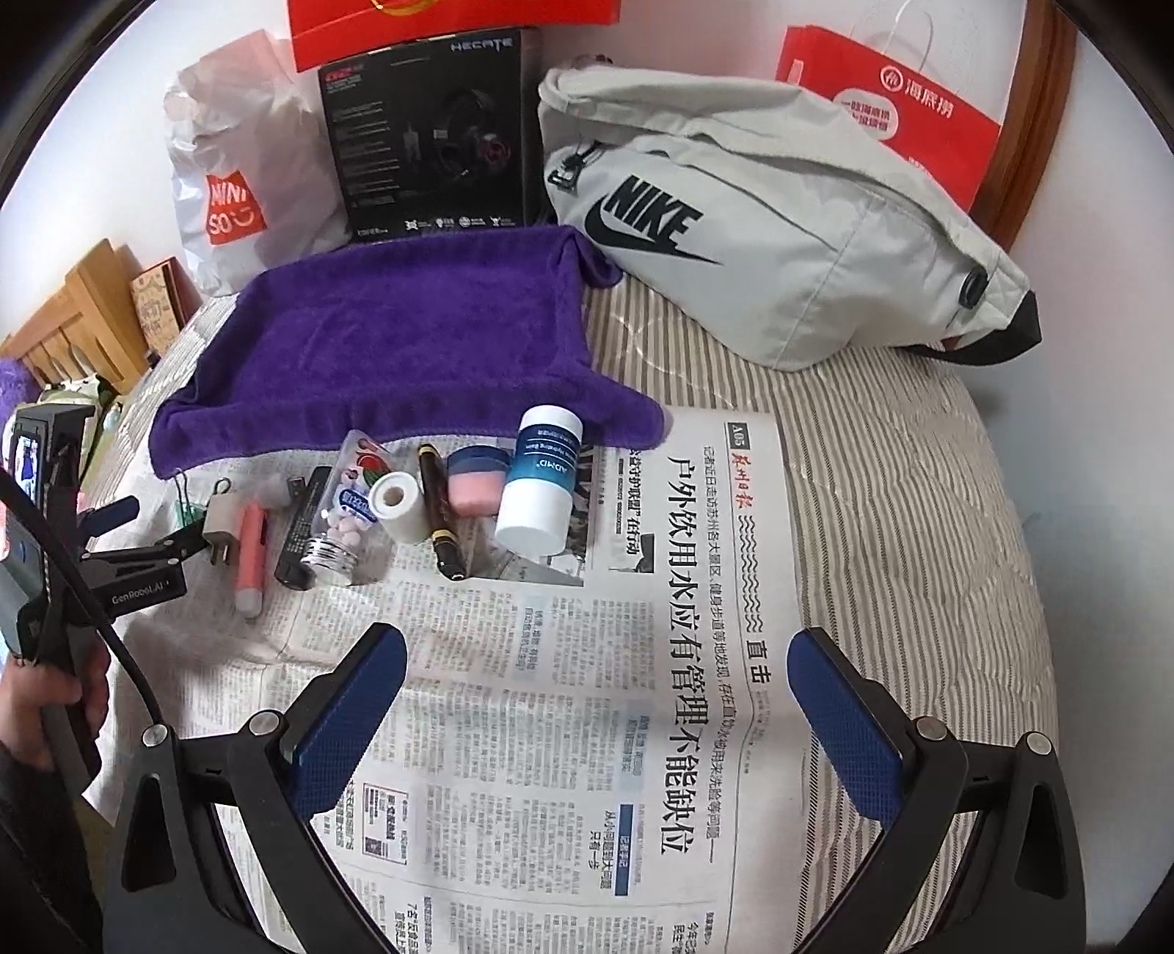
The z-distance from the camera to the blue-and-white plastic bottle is 9in.
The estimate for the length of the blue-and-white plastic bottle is 3in.
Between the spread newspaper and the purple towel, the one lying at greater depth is the purple towel.
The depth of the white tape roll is 9in.
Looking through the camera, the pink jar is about 9in away.
